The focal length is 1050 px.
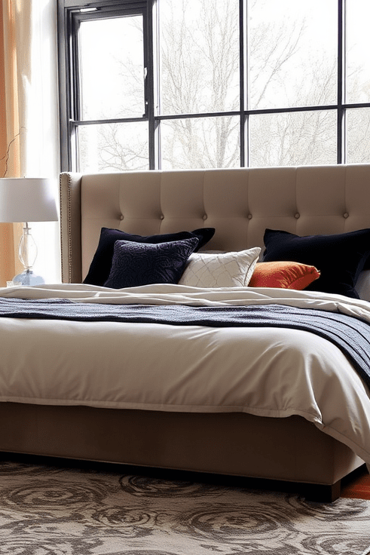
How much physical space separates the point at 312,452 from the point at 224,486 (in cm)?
37

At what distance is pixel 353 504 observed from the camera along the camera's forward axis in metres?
3.23

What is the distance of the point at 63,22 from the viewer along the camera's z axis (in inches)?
247

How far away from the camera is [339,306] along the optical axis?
3.90 meters

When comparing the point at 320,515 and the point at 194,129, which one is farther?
the point at 194,129

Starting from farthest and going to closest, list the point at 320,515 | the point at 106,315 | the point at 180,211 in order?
1. the point at 180,211
2. the point at 106,315
3. the point at 320,515

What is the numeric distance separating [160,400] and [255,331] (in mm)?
378

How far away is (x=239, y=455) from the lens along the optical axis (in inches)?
130

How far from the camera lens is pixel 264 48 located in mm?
5749

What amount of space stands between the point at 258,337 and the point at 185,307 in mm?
779

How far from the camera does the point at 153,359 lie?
11.1 ft

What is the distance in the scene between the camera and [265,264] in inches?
185

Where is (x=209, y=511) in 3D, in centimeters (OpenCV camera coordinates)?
(7, 69, 312)

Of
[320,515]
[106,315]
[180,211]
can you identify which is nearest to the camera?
[320,515]

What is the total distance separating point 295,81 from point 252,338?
2682mm

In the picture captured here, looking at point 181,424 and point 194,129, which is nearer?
point 181,424

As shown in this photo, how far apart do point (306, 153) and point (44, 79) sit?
166 centimetres

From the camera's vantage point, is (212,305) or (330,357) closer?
(330,357)

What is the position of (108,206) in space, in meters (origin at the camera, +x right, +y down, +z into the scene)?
(-0.40, -0.37, 5.55)

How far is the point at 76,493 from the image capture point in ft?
10.9

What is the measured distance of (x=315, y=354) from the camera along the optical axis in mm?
3236

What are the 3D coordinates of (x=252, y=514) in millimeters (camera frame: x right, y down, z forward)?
(198, 693, 3084)

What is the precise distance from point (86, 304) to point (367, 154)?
202 cm
